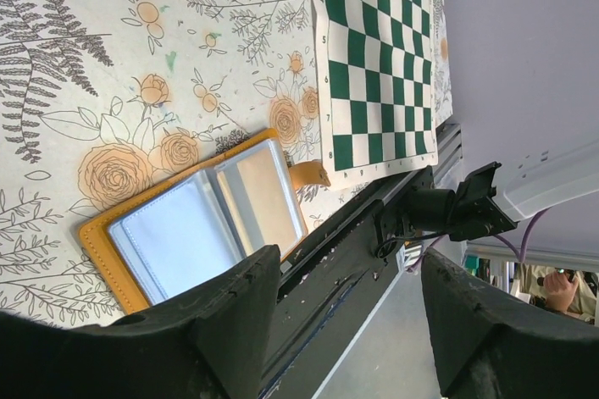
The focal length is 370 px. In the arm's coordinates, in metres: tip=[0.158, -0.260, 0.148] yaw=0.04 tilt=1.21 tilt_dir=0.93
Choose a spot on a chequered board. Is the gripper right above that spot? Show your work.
Chequered board: at (374, 54)
Where the gripper would land: (158, 231)
Offset right in the image ≈ 0.273 m
Offset up in the image ≈ 0.187 m
Image right, in the arm's axes = (cos(yaw), sin(yaw)) = (cos(0.04), sin(0.04)) = (0.999, 0.040)
Image up, in the arm's axes = (-sin(yaw), cos(yaw)) = (-0.040, 0.999)
Move = offset right × image right + offset up × image up = 0.273 × (0.999, 0.040) + 0.187 × (-0.040, 0.999) = (0.265, 0.198) m
Goal = tip + move = (0.158, -0.260) + (0.265, 0.198) = (0.423, -0.062) m
Length of the move = √(0.265² + 0.198²) = 0.331 m
Lined up (within 0.02 m)? 0.331 ≥ 0.02, so no
